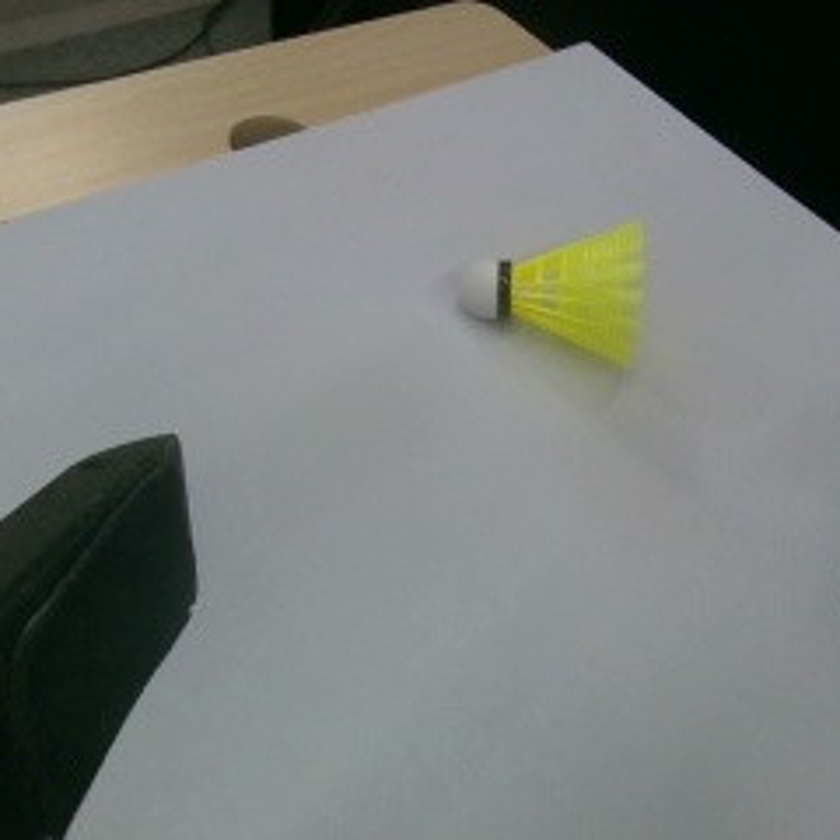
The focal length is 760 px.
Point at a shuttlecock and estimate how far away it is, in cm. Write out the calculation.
Location: (568, 288)
Edge pixels: (460, 294), (642, 294)
Span in the image = 642 − 460 = 182 px
Physical span ≈ 8.0 cm
Distance from the camera = focal length × physical span / span in the image = 760 × 8.0 / 182 = 33.4 cm
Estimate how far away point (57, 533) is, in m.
0.071
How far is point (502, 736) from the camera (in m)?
0.251
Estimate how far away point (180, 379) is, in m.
0.299
